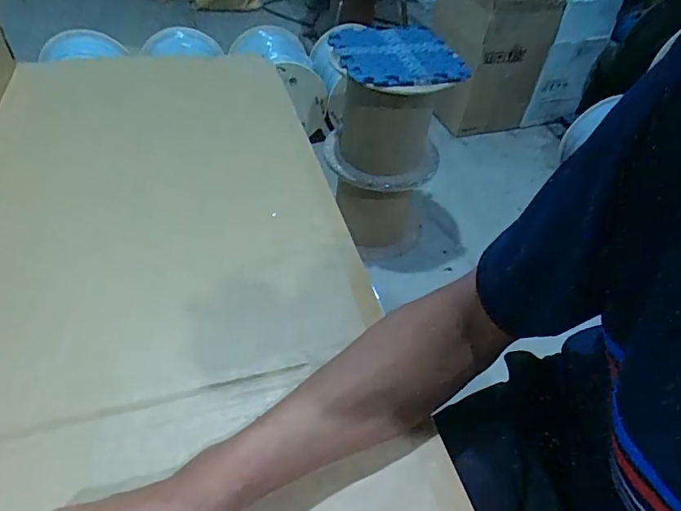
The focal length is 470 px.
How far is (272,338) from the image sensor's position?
0.450 meters

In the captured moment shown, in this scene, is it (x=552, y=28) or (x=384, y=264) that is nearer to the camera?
(x=384, y=264)

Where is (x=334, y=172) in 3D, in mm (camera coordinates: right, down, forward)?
(-17, -237, 1350)

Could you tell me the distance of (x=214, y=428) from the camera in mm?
390

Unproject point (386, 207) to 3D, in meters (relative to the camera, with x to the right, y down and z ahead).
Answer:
(0.151, -0.156, 1.546)

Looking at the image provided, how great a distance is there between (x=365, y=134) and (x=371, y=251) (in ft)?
1.451

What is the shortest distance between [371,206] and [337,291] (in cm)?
105.4

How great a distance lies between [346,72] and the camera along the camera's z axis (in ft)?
3.912

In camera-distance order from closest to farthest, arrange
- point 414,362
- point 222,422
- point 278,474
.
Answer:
point 278,474
point 414,362
point 222,422

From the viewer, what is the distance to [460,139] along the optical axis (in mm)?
2117

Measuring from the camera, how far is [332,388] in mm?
343

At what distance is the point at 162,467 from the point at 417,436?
0.655 feet

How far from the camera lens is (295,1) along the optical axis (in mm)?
2309

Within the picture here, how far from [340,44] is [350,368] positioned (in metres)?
1.128

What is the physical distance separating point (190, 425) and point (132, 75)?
63.2cm

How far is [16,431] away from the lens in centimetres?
37.6

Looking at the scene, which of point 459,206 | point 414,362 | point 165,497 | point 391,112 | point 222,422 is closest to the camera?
point 165,497

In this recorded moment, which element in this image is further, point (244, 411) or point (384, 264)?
point (384, 264)

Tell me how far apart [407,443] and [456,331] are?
100 millimetres

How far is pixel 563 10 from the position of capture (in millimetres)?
1956

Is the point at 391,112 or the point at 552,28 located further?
the point at 552,28

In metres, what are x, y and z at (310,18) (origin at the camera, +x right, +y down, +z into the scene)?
(-0.154, -1.226, 2.443)

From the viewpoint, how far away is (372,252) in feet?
5.324
